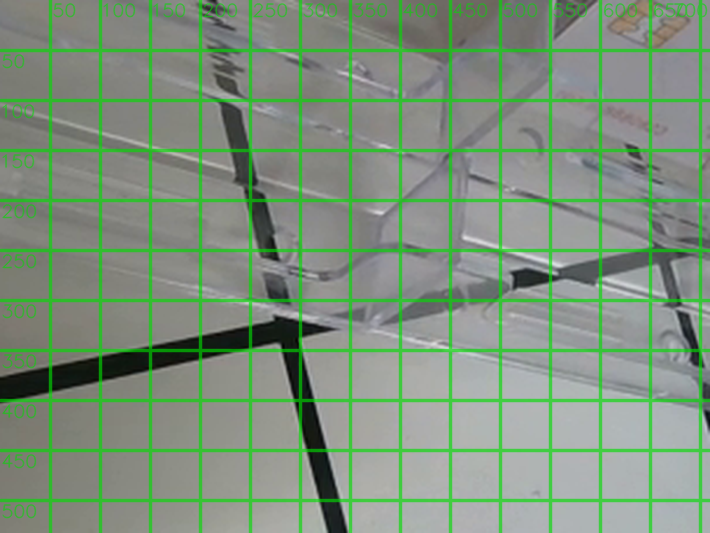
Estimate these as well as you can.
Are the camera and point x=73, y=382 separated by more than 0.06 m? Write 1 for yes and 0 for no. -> 1
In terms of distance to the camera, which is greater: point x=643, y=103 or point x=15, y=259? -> point x=643, y=103
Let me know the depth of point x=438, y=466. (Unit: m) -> 0.175
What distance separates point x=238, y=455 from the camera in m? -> 0.157
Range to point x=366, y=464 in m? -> 0.168
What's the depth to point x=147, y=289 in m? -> 0.156
